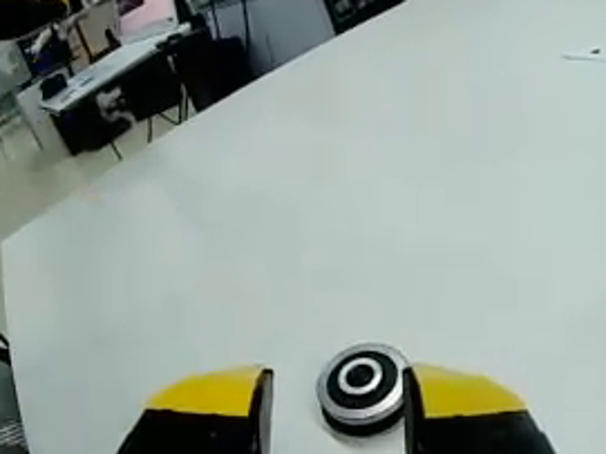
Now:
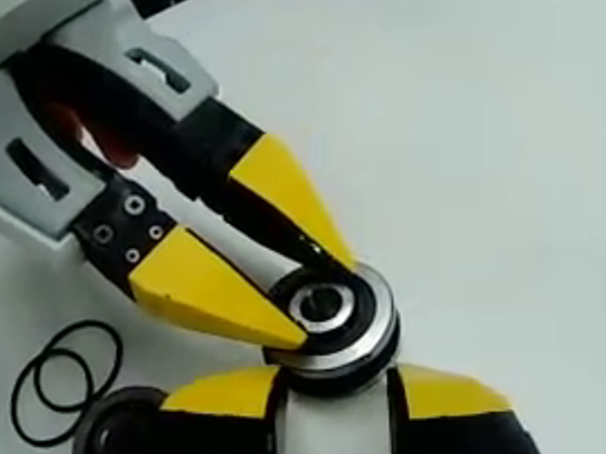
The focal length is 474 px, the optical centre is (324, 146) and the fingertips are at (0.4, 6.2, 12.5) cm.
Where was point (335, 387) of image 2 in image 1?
[366, 431]
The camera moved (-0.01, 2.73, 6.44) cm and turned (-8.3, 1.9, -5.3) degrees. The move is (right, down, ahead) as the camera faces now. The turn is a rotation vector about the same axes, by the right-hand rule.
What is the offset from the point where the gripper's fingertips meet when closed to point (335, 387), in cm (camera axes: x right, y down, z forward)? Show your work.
Match in image 1: (366, 431)
Lens distortion: too large to triangulate
Depth by eye ≈ 12.3 cm
Right of the camera ≈ 0.3 cm
Down from the camera ≈ 6.9 cm
From the fingertips = (right, down, depth) − fingertips = (0.3, 6.9, 12.3) − (0.4, 6.2, 12.5) = (-0.1, 0.7, -0.2) cm
Between the fingers? yes
